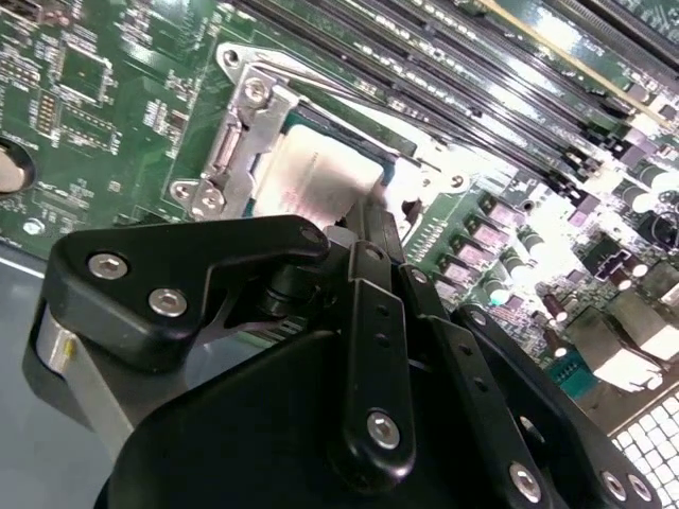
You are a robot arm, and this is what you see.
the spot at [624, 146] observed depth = 5.6 in
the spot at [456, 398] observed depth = 3.2 in
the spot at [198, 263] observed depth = 3.3 in
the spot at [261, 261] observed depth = 3.9 in
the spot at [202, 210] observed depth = 6.7 in
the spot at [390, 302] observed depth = 3.9 in
